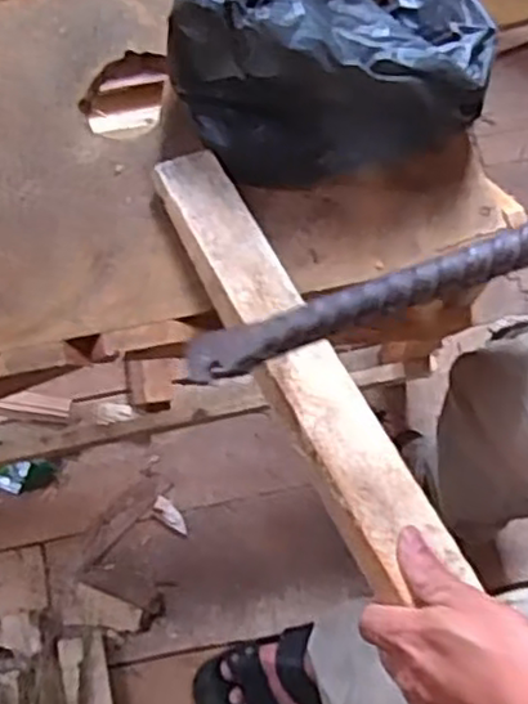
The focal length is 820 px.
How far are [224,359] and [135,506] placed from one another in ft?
2.451

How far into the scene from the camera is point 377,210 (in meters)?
0.639

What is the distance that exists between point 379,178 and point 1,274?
0.980 ft

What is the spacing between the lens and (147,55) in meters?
0.650

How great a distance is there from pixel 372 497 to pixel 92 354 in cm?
21.8

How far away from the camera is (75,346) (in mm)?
594

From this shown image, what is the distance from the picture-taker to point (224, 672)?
1.135 m

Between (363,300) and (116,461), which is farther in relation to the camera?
(116,461)

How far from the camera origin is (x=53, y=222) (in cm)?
60.3

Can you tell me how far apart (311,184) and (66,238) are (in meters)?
0.194

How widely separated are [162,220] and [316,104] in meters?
0.145

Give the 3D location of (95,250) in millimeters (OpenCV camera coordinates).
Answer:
(-126, -77, 603)

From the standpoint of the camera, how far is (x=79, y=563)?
1166mm

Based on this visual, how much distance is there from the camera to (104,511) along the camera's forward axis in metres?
1.180

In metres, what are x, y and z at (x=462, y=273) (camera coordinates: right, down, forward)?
(0.109, -0.045, 0.460)

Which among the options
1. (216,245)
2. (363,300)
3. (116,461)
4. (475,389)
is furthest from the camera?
(116,461)

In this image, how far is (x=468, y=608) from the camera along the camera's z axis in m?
0.491

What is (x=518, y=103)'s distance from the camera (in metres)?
1.345

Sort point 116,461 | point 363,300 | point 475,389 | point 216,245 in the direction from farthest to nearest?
point 116,461
point 475,389
point 216,245
point 363,300

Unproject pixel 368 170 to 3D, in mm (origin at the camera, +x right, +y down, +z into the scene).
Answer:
(82, -144, 635)

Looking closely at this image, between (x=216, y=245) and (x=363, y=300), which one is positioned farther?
(x=216, y=245)

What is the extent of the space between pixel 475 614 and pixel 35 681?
0.782m

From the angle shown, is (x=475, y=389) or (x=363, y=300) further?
(x=475, y=389)
